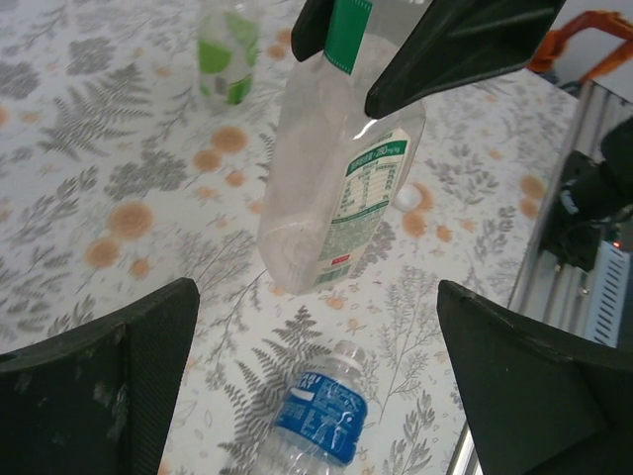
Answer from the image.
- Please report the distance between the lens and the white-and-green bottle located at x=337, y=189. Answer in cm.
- About 17.7 centimetres
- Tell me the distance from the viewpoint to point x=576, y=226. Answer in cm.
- About 49.4 centimetres
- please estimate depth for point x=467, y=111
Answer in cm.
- About 57.4 centimetres
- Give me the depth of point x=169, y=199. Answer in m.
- About 0.404 metres
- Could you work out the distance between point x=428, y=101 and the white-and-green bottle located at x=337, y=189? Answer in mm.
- About 455 millimetres
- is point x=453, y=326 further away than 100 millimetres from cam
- Yes
